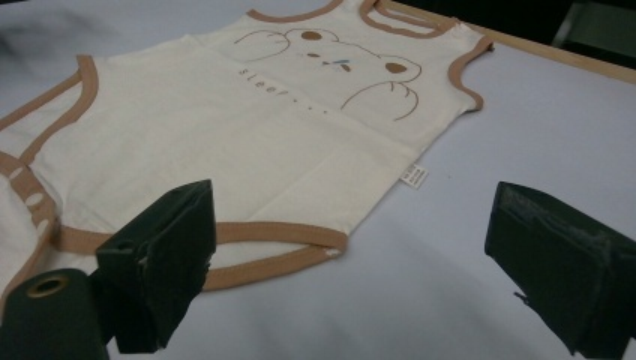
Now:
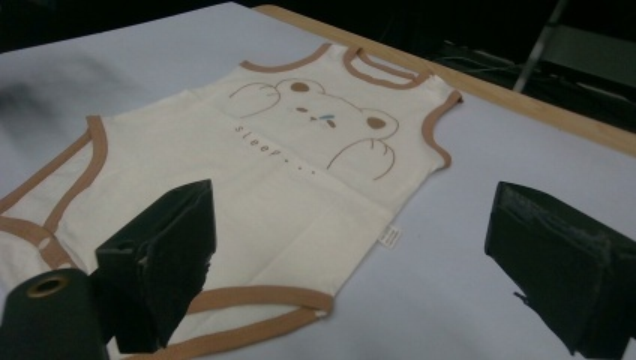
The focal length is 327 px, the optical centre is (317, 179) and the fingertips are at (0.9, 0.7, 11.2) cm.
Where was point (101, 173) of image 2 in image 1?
[89, 110]
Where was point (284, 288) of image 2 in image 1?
[289, 225]
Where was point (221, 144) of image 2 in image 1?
[222, 85]
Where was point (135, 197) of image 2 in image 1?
[124, 132]
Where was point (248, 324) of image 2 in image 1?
[245, 262]
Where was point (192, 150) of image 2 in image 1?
[190, 90]
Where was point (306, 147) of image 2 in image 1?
[318, 89]
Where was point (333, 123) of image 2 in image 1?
[348, 67]
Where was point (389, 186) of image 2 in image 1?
[412, 127]
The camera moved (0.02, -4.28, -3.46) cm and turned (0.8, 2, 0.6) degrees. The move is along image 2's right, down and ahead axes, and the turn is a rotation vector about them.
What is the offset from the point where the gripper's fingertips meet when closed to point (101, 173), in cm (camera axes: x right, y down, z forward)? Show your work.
Same point in image 1: (89, 110)
Lens distortion: small
Without the rotation = (89, 110) rotated by (-0.8, -2, -0.6) degrees = (72, 116)
Parallax in y = 116 - 173 = -57 px
Pixels from centre = 116 - 179 = -63 px
Depth = (focal length × move down - pixels from centre × move ahead) / parallax = (327 × (-4.28) - (-63) × (-3.46)) / (-57) = (-1399.56 - 217.98) / (-57) = -1617.54 / (-57) = 28.4 cm
Right of the camera ≈ -19.0 cm
Down from the camera ≈ -0.6 cm
Offset = (right, down, depth) - fingertips = (-19.0, -0.6, 28.4) - (0.9, 0.7, 11.2) = (-19.9, -1.3, 17.2) cm
Is that point where the fingertips would close? no
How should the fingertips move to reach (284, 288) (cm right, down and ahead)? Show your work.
Same point in image 1: (289, 225)
Lens distortion: small
Without the rotation = (289, 225) rotated by (-0.8, -2, -0.6) degrees = (278, 230)
Parallax in y = 230 - 288 = -58 px
Pixels from centre = 230 - 179 = 51 px
Depth = (focal length × move down - pixels from centre × move ahead) / parallax = (327 × (-4.28) - 51 × (-3.46)) / (-58) = (-1399.56 - (-176.46)) / (-58) = -1223.1 / (-58) = 21.1 cm
Right of the camera = (x - centre x) × depth / focal length = (284 - 317) × 21.1 / 327 = -2.1 cm
Down from the camera = (y - centre y) × depth / focal length = (288 - 179) × 21.1 / 327 = 7.0 cm
Offset = (right, down, depth) - fingertips = (-2.1, 7.0, 21.1) - (0.9, 0.7, 11.2) = (-3.0, 6.3, 9.9) cm
Is that point where the fingertips would close? no
